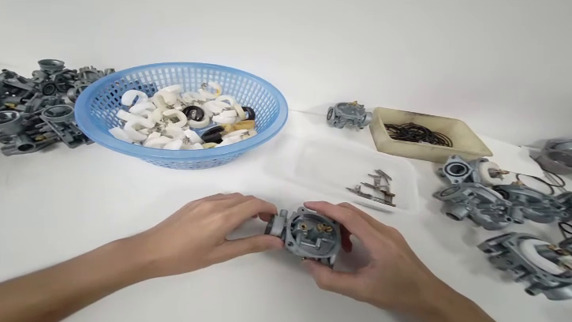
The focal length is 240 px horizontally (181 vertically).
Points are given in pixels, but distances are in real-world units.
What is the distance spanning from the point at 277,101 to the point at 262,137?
0.350ft

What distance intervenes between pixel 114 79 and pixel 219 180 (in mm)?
257

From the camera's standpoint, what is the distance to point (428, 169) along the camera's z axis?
47.0 cm

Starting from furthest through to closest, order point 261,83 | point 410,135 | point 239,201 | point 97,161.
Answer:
point 410,135 > point 261,83 > point 97,161 > point 239,201

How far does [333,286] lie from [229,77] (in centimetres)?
40.3

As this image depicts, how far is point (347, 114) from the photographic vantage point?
461 millimetres

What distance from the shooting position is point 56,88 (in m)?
0.370

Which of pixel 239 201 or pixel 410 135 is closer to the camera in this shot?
pixel 239 201

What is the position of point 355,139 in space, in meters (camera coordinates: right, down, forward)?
(0.129, -0.056, 0.485)

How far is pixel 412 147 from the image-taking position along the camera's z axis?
443 mm

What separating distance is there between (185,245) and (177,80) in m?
0.355

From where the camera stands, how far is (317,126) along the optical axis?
1.594 ft

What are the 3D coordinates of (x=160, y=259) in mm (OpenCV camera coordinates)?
(-109, 112, 218)

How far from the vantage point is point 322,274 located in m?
0.241

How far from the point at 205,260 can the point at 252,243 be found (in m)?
0.045

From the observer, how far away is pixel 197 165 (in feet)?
1.047

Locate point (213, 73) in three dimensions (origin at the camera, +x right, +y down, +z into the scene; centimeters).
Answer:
(-13.1, -20.8, 40.7)

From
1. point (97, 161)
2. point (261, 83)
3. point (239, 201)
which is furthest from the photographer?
point (261, 83)

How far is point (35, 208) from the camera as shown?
0.868 feet

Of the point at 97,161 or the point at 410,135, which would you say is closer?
the point at 97,161

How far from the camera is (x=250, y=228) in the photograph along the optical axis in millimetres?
312

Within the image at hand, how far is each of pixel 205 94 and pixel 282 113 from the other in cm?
18.9

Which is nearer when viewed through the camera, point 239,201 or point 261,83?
point 239,201
